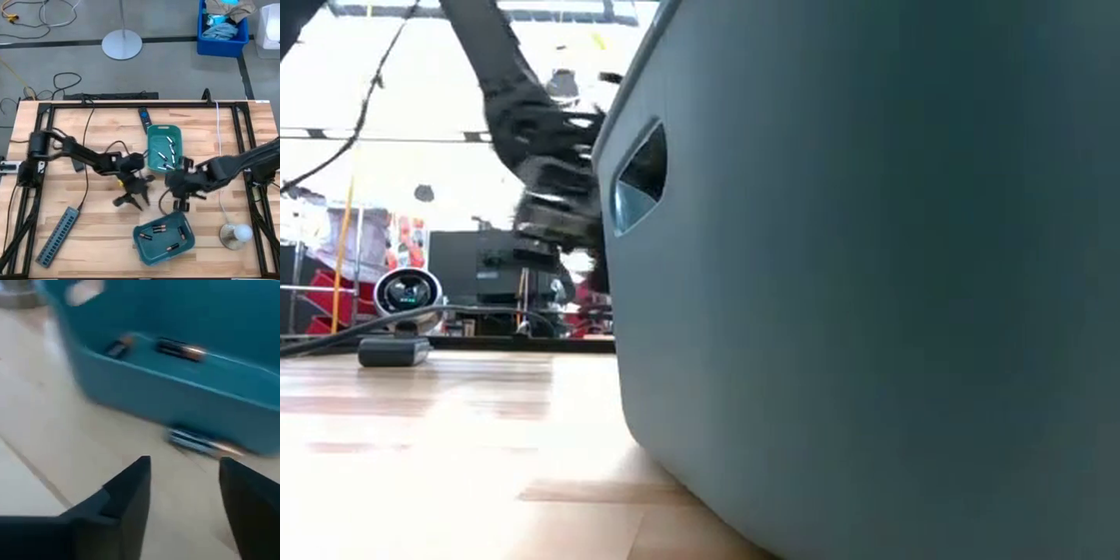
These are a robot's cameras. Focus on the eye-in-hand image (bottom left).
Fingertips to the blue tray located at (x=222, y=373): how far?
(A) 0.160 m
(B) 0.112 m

(A) 0.160 m

